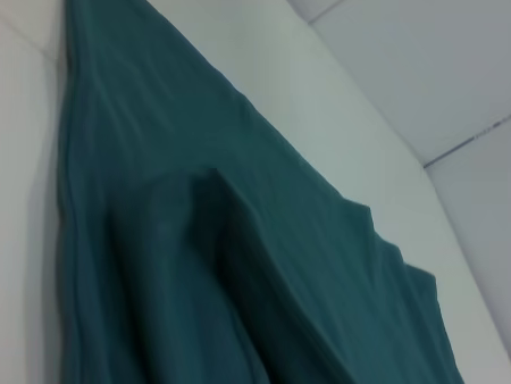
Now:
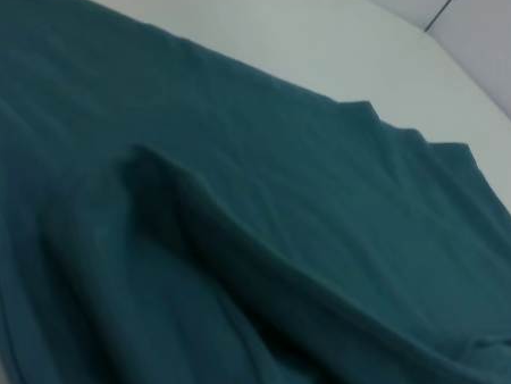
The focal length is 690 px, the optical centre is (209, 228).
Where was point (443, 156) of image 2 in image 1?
[413, 278]
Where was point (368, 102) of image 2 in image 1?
[368, 208]
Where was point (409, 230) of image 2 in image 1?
[373, 329]
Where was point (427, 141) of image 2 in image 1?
[404, 261]
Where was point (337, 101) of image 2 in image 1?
[343, 197]
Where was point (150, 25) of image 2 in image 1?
[219, 72]
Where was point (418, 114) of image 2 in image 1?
[402, 235]
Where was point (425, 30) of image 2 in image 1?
[424, 166]
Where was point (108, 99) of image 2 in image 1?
[174, 121]
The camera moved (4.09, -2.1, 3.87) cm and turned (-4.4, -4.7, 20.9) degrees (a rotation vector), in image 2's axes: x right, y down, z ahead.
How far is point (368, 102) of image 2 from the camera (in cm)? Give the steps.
Match in image 1: (368, 208)
Lens distortion: small
Corrected for the turn = (368, 208) rotated by (4.4, 4.7, -20.9) degrees = (401, 87)
Shift in x = 401 - 368 = 33 px
Pixels from centre = 401 - 209 = 192 px
Depth = (focal length × move right - pixels from centre × move ahead) / shift = (690 × 4.09 - 192 × 3.87) / 33 = (2822.1 - 743.04) / 33 = 2079.06 / 33 = 63.0 cm
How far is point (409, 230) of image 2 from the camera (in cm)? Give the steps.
Match in image 1: (373, 329)
Lens distortion: small
Corrected for the turn = (373, 329) rotated by (4.4, 4.7, -20.9) degrees = (448, 202)
Shift in x = 448 - 409 = 39 px
Pixels from centre = 448 - 209 = 239 px
Depth = (focal length × move right - pixels from centre × move ahead) / shift = (690 × 4.09 - 239 × 3.87) / 39 = (2822.1 - 924.93) / 39 = 1897.17 / 39 = 48.6 cm
